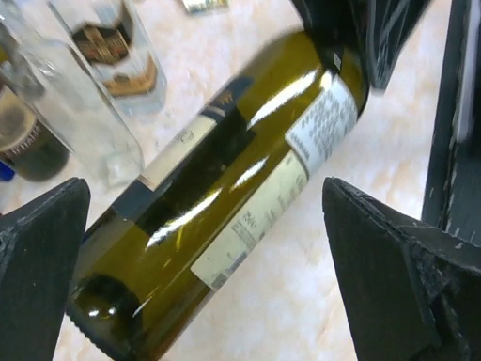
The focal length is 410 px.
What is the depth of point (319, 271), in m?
0.392
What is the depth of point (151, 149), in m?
0.513
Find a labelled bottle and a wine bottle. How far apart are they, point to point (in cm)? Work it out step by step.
Labelled bottle: at (57, 88), depth ≈ 35.3 cm
Wine bottle: at (181, 227), depth ≈ 19.3 cm
Gap in the image plane ≈ 14.4 cm
Depth gap = 35.3 - 19.3 = 16.0 cm
Straight-line distance = √(gap in the image plane² + depth gap²) = √(14.4² + 16.0²) = 21.5 cm
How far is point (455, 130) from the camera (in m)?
0.438
